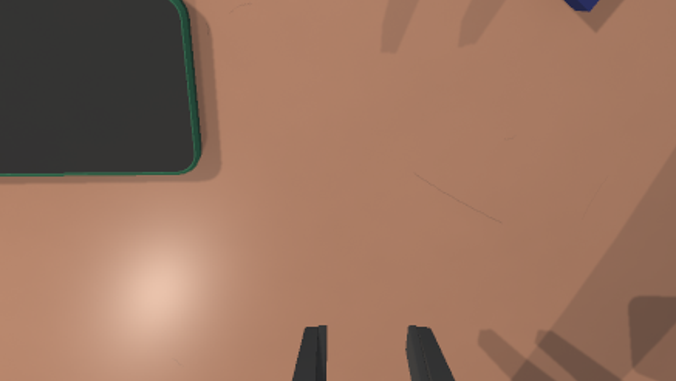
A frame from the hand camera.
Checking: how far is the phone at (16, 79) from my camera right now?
15.7 cm
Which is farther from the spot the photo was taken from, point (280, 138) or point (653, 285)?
Point (653, 285)
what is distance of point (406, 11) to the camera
17.0 cm
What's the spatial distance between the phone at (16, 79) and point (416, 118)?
14.8 cm
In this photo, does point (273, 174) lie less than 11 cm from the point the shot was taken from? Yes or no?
No
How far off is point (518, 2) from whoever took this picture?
17.4 cm
